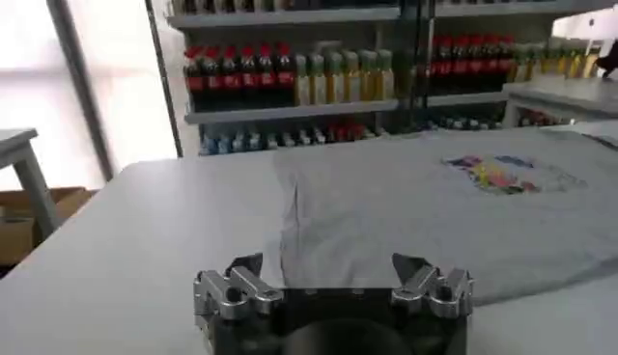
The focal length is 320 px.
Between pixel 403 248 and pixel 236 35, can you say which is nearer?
pixel 403 248

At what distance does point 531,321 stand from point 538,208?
0.188 metres

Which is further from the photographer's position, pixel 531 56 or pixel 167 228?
pixel 531 56

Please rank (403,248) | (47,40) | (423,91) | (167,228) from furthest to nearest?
(47,40)
(423,91)
(167,228)
(403,248)

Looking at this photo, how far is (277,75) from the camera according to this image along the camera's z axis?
126.4 cm

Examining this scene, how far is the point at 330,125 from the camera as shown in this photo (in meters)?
1.467

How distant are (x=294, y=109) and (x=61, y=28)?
1.318 metres

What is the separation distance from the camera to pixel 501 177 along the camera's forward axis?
1.462 ft

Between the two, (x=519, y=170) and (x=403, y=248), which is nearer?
(x=403, y=248)

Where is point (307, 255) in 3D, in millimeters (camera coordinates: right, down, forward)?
(0, 73, 303)

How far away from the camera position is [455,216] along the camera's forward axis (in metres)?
0.356

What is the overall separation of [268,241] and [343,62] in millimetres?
1131

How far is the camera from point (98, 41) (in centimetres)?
164.8

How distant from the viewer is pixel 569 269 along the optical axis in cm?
26.5

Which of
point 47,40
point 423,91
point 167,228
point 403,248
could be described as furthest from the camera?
point 47,40

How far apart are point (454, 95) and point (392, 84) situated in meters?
0.290

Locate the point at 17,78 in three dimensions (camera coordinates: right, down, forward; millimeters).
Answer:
(-1530, -527, 1673)

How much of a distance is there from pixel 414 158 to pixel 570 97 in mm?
796

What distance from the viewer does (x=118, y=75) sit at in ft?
5.636

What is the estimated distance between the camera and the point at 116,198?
439 millimetres

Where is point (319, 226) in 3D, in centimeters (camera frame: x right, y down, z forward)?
(1.3, 5.3, 35.0)

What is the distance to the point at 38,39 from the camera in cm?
161.9

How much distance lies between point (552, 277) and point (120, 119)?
204.2 centimetres
